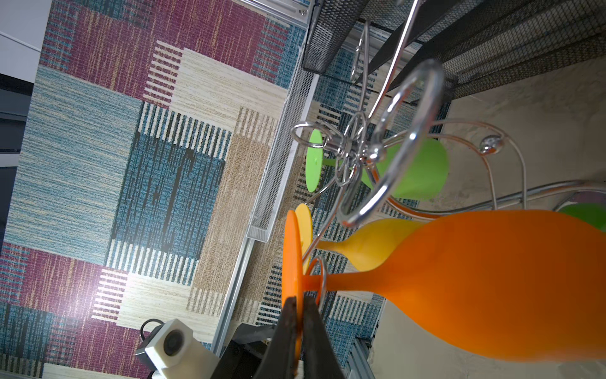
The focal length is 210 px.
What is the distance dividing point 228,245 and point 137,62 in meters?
0.46

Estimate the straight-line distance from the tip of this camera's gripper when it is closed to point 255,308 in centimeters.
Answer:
58.7

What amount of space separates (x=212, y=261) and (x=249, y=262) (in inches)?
3.80

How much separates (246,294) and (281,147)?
390 millimetres

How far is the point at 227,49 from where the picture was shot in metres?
0.51

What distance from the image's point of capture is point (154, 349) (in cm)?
20.7

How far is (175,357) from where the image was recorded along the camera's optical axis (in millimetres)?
217

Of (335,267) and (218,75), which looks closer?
(218,75)

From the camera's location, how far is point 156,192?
528 mm

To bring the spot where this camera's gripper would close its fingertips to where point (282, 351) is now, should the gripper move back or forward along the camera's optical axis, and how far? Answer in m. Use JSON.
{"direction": "back", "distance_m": 0.029}

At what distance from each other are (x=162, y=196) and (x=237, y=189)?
0.600 feet

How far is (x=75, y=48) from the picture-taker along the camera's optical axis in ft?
1.54

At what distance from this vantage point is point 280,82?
0.54m

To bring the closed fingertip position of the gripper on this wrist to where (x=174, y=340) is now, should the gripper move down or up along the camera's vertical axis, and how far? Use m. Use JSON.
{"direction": "down", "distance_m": 0.100}

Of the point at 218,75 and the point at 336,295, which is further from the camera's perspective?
the point at 336,295

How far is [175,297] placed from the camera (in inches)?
22.30

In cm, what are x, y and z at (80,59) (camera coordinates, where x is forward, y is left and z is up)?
(47.4, 49.0, 26.5)

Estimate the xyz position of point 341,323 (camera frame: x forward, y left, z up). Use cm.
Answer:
(64.1, -12.8, -38.3)

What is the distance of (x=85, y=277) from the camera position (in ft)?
1.73

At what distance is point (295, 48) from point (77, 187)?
611 millimetres

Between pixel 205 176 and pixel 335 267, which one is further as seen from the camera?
pixel 335 267

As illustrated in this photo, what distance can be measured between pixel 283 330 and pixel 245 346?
228 mm

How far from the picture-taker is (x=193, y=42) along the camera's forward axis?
50.1 centimetres

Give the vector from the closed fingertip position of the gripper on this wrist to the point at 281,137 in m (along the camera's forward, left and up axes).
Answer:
(0.424, 0.046, 0.163)

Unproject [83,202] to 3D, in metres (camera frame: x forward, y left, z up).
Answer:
(0.508, 0.517, -0.033)
